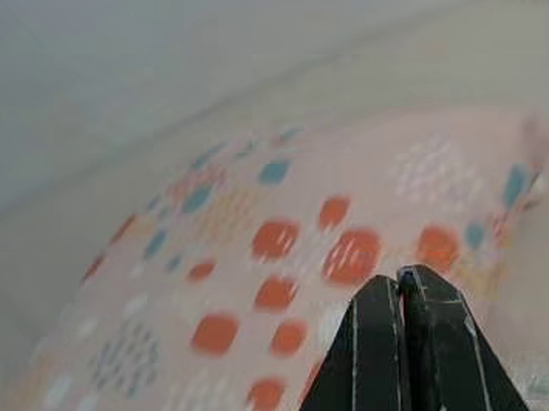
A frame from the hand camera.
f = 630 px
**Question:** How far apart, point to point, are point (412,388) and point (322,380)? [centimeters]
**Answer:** 1.2

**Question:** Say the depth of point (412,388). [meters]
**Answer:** 0.079

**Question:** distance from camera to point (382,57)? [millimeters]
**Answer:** 850

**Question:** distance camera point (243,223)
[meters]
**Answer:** 0.458

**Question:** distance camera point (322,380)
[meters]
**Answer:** 0.080

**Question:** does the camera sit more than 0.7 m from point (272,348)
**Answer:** No.

